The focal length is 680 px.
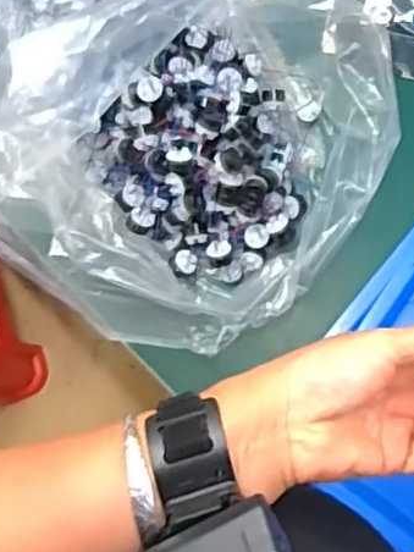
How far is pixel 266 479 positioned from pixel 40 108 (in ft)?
1.057

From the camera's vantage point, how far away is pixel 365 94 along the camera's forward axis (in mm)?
588

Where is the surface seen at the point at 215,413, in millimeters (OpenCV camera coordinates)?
(5, 64, 336)

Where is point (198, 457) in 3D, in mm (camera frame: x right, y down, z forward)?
(-2, 81, 326)

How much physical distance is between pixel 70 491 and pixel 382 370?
0.154 metres

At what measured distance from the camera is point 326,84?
25.33 inches

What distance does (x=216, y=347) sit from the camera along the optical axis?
0.600 meters

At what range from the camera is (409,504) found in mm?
578

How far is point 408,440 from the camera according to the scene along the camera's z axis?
1.257 ft

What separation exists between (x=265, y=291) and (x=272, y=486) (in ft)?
0.903

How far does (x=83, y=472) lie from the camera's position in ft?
1.070

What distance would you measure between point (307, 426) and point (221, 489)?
0.049m

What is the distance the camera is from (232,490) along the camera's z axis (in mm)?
332

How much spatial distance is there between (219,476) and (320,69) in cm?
44.2

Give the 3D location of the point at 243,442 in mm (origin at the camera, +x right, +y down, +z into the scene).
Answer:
(19, 78, 337)

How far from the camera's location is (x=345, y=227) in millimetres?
577

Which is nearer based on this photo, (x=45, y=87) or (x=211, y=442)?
(x=211, y=442)

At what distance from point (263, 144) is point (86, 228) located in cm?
17.3

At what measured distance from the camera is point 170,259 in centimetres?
61.2
